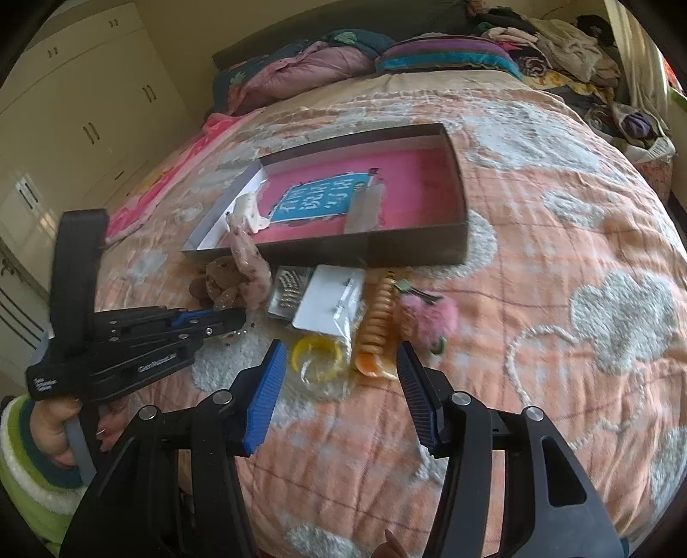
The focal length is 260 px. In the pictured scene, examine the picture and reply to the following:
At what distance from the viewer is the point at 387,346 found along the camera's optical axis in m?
0.170

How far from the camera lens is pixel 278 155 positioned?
1.288 ft

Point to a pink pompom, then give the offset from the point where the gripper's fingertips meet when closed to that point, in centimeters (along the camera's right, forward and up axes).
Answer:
[429,317], offset (5.1, 1.9, 1.5)

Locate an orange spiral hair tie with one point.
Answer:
[378,322]

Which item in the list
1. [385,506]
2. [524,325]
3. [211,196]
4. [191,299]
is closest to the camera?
[385,506]

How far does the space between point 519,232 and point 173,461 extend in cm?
26.5

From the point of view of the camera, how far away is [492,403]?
127mm

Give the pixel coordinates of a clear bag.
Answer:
(317, 356)

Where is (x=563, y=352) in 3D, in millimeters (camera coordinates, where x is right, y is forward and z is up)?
(150, 126, -48)

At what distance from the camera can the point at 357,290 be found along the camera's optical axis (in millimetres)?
191

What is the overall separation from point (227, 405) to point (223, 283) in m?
0.169

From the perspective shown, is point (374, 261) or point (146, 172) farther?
point (146, 172)

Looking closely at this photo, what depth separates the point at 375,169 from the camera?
31.8cm

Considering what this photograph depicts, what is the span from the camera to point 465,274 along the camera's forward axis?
0.604 feet

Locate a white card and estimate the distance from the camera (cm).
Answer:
(330, 300), 18.6 cm

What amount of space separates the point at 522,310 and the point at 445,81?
2.744 ft

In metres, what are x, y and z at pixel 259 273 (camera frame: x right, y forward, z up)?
(-0.065, 0.204, 0.006)

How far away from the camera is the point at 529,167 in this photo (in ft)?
0.790

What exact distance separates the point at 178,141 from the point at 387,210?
2944mm

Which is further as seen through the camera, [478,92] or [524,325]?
[478,92]

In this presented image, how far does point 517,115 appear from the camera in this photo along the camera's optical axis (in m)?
0.352
